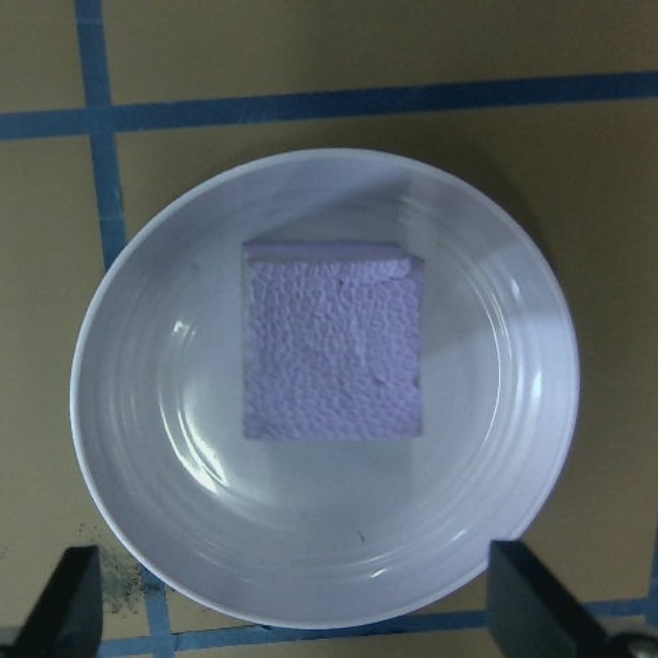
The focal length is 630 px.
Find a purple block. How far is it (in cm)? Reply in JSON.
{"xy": [335, 343], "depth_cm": 20.0}
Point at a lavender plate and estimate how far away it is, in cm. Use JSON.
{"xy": [141, 454], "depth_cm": 26.7}
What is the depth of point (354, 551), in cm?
28.6
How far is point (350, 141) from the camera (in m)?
0.248
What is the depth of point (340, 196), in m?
0.239
